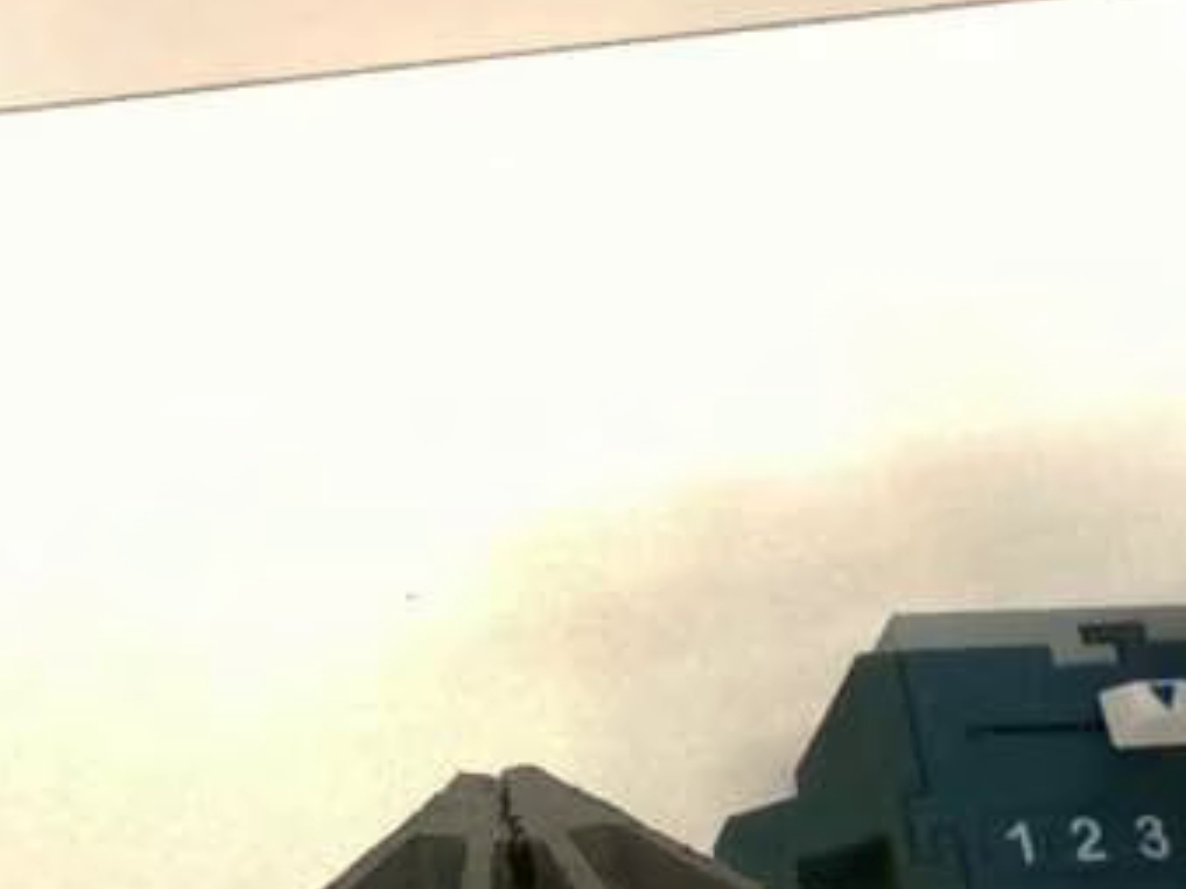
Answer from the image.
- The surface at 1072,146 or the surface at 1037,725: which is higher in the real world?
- the surface at 1037,725
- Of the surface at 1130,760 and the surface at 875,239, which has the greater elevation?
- the surface at 1130,760
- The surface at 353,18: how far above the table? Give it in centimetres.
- 3.0 cm
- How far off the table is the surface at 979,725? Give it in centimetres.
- 9.0 cm
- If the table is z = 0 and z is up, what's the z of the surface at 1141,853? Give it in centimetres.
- 9.0 cm
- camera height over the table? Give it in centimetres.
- 42.3 cm
